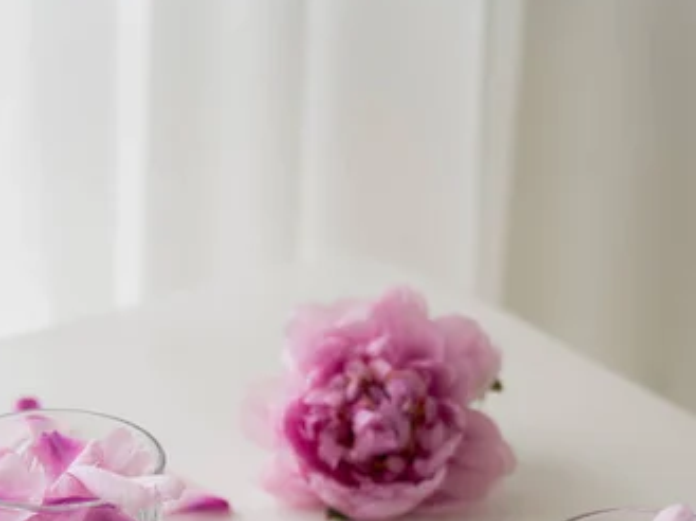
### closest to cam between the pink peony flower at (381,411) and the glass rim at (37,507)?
the glass rim

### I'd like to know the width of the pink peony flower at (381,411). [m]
0.107 m

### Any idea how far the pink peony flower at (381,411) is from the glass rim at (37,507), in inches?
9.0 in

